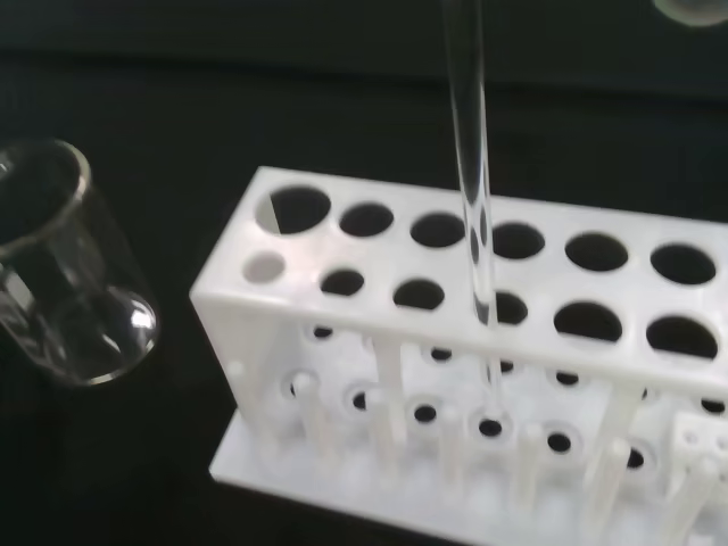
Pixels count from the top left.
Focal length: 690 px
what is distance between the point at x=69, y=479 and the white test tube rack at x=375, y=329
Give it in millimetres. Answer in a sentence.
I'd say 165 millimeters.
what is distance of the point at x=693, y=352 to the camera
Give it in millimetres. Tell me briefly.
Maybe 318 millimeters.
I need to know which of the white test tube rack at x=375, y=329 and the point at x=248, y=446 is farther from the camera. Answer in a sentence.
The point at x=248, y=446 is deeper.
